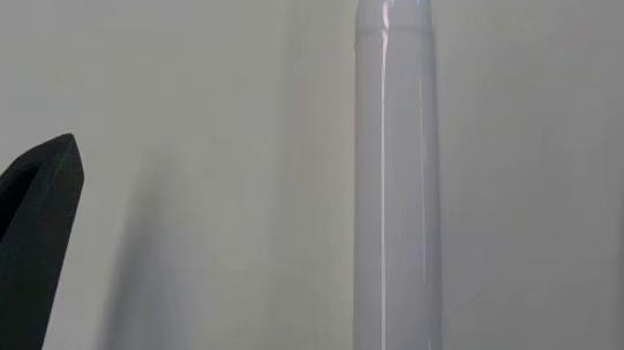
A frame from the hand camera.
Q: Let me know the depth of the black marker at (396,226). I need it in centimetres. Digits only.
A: 13.7
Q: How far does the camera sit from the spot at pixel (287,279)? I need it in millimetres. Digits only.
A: 143
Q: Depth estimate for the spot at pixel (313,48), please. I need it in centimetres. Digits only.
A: 15.8
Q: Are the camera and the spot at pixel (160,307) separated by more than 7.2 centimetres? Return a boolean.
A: true
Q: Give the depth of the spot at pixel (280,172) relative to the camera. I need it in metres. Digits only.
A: 0.149
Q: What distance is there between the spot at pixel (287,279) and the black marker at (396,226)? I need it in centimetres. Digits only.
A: 2.4
